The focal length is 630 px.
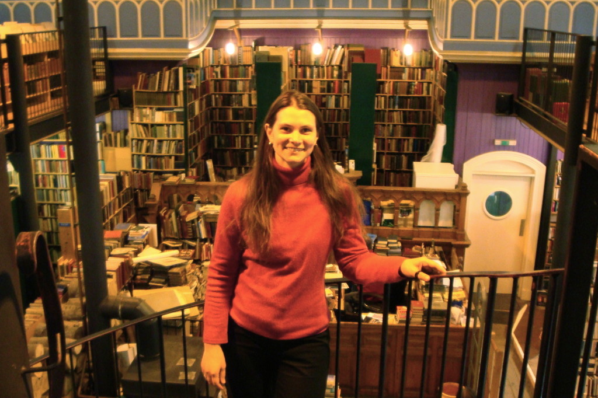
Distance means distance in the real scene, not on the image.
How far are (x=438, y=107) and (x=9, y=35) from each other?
696 centimetres

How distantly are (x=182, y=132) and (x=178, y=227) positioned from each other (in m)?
2.55

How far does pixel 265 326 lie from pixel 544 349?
3.89 ft

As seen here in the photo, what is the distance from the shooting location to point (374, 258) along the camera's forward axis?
207 centimetres

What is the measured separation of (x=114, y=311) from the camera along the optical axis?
479cm

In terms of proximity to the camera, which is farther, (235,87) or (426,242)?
(235,87)

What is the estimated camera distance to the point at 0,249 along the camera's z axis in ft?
2.92

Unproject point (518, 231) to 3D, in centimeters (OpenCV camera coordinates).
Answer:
(345, 51, 985)

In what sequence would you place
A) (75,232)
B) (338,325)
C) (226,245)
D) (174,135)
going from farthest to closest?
(174,135) → (75,232) → (338,325) → (226,245)

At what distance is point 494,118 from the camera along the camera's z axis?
31.2 ft

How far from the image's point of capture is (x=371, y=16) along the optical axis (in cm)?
1175

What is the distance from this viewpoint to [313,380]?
202 centimetres

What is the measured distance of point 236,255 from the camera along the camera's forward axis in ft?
6.61

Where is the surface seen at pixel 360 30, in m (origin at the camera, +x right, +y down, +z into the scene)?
(1.24, -3.41, 12.68)

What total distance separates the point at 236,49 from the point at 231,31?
647 mm

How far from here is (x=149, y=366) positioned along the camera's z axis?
4.20 m

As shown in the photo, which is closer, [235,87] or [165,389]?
[165,389]

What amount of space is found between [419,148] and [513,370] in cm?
587

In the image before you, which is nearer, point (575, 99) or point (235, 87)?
point (575, 99)

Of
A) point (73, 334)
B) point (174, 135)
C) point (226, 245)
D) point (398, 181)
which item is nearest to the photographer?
point (226, 245)

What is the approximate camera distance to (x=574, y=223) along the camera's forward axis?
205 cm

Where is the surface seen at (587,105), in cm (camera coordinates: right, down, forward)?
(341, -110, 739)

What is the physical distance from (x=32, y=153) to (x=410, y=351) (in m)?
6.61
